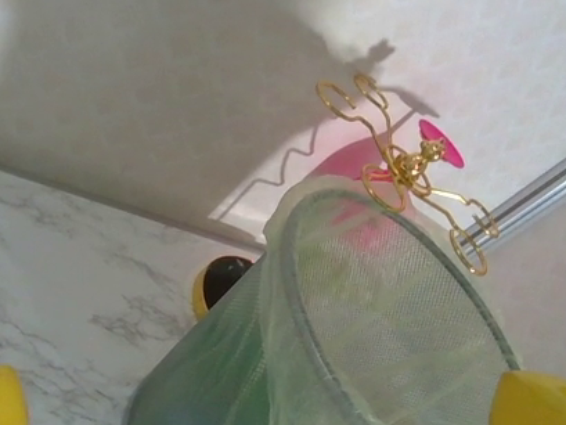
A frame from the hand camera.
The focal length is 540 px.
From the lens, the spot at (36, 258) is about twenty-two inches away.
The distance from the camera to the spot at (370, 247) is twenty-one inches.
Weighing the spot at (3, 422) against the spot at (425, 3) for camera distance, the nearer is the spot at (3, 422).
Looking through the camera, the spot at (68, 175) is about twenty-six inches away.
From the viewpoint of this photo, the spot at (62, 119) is twenty-three inches away.
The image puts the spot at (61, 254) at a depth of twenty-three inches.
